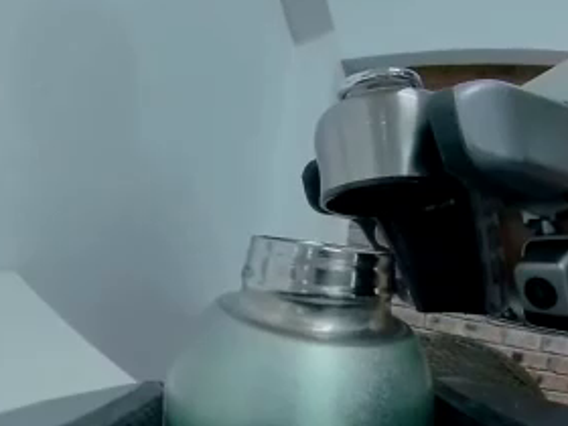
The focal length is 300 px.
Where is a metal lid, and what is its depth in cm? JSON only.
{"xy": [280, 264], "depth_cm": 7.5}
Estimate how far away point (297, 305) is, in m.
0.073
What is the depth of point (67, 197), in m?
0.416
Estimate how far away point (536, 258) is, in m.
0.129
